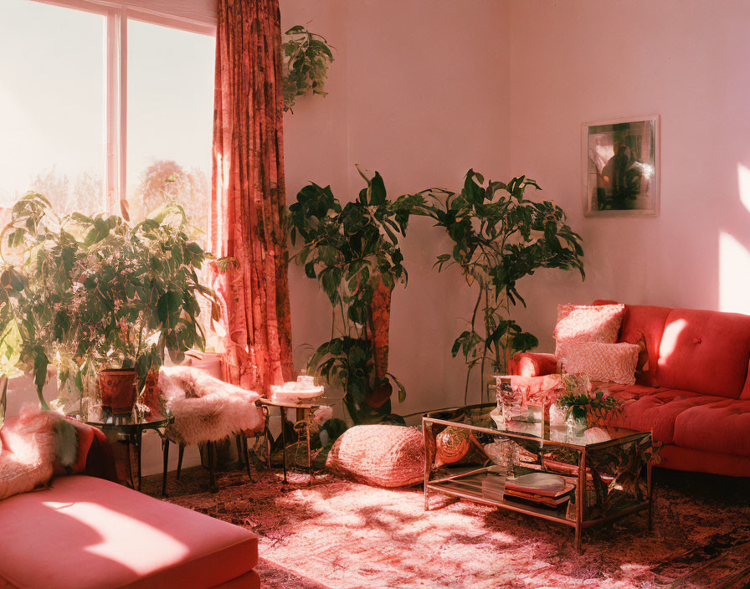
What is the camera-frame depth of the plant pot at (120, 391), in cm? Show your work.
Edge pixels: (117, 368), (117, 414)
Real size across the view ≈ 21.7 cm
Size in pixels = 414 − 368 = 46 px
Focal length ≈ 760 px
Distance = focal length × real size ÷ size in pixels = 760 × 21.7 ÷ 46 = 358.5 cm
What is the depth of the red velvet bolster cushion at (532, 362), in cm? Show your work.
Edge pixels: (508, 364), (557, 364)
Real size across the view ≈ 31.9 cm
Size in pixels = 557 − 508 = 49 px
Distance = focal length × real size ÷ size in pixels = 760 × 31.9 ÷ 49 = 494.8 cm
